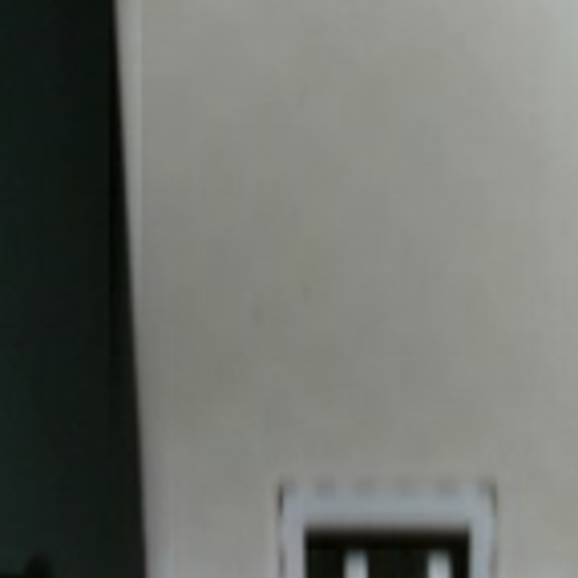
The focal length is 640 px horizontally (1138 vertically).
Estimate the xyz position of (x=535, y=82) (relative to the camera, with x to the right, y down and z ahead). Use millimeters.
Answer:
(27, -13, 69)

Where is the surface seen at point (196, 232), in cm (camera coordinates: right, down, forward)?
(-1.1, -0.4, 7.5)

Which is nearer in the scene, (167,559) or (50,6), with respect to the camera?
(167,559)

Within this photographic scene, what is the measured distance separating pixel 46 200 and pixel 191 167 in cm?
4.3

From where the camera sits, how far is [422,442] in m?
0.075

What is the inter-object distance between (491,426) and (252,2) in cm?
3.9

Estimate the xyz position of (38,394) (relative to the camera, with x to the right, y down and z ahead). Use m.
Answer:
(-0.042, 0.010, 0.112)

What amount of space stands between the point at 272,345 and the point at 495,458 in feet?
0.090

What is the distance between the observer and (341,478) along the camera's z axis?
0.077m

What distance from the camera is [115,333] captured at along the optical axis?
0.109 metres

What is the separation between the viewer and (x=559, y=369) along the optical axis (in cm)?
7.2

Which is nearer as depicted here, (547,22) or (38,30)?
(547,22)

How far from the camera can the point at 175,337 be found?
0.077 m

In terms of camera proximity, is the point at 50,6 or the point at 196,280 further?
the point at 50,6

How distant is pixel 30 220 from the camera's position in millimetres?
108

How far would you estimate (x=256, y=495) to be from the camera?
0.078m

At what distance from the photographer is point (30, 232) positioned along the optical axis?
10.9cm

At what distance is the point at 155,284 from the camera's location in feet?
0.252
